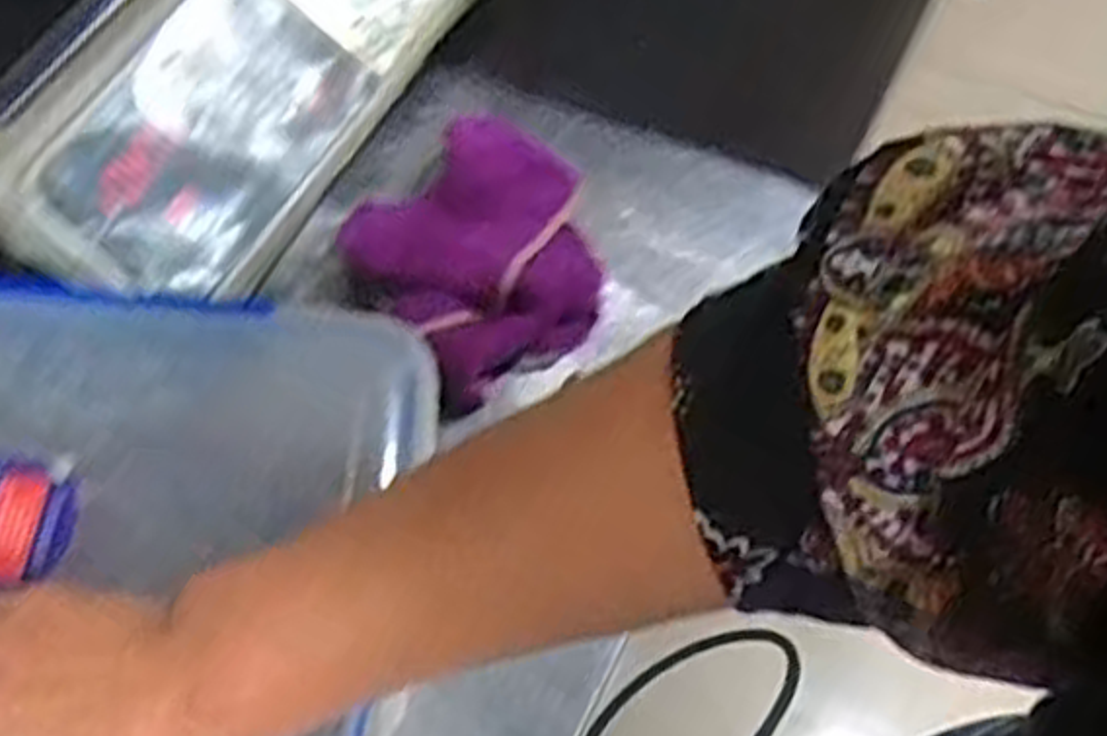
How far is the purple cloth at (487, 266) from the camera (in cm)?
66.3
